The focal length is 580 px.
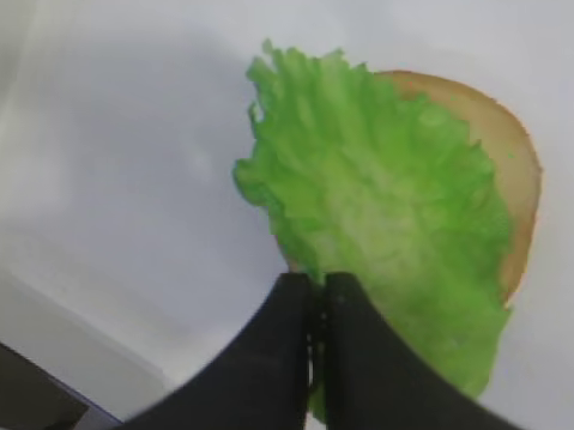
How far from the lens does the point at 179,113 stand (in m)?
0.241

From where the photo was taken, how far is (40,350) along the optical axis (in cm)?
26.3

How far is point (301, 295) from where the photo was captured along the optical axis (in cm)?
10.5

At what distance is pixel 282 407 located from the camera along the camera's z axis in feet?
0.228

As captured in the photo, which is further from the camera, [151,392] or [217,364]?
[151,392]

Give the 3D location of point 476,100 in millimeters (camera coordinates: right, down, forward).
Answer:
(63, -38, 191)

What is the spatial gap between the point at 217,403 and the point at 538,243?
17.1 centimetres

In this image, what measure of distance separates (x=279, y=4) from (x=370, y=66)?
4.2 cm

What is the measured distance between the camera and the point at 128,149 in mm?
252

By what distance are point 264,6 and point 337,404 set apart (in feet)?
0.564

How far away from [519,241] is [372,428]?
0.148 meters

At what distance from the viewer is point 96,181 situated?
259 mm

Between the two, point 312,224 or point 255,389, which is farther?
point 312,224

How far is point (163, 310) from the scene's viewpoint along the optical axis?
0.858ft

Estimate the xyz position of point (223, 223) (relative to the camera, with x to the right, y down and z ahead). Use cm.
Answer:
(-2.6, 0.3, 24.5)

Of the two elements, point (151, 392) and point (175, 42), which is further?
point (151, 392)

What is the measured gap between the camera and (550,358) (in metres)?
0.216
